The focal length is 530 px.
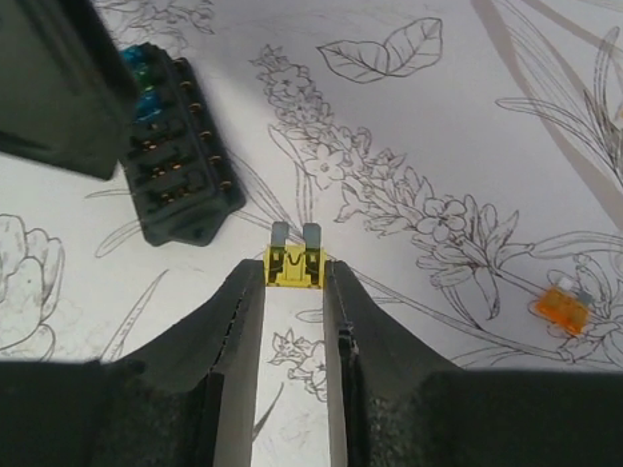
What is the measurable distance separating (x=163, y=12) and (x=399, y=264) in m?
0.203

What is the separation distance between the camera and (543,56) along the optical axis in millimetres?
258

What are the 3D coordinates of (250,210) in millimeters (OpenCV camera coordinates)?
(-30, -12, 258)

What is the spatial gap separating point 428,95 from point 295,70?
7.2 cm

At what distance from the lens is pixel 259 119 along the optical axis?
272mm

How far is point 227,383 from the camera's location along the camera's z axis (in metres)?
0.072

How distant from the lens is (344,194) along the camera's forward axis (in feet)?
0.831

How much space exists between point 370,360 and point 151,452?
0.039 meters

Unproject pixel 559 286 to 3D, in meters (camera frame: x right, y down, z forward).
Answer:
(0.105, 0.022, 0.226)

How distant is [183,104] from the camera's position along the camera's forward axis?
0.253 metres

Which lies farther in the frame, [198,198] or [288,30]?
[288,30]

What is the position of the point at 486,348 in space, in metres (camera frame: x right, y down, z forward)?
(0.074, 0.048, 0.225)

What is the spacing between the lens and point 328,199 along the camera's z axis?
0.832ft

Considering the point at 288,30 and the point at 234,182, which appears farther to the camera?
the point at 288,30

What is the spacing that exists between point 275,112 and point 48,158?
17.5 cm

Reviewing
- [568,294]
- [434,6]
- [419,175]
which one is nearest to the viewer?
[568,294]

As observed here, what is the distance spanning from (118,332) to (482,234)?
0.176m

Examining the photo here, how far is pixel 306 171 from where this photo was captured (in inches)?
10.22

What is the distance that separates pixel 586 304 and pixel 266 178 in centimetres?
15.4

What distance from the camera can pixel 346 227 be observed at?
24.8cm

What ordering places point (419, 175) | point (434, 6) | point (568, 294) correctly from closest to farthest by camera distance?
point (568, 294) → point (419, 175) → point (434, 6)

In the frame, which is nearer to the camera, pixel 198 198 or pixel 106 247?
pixel 198 198

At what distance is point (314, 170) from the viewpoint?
0.850 feet
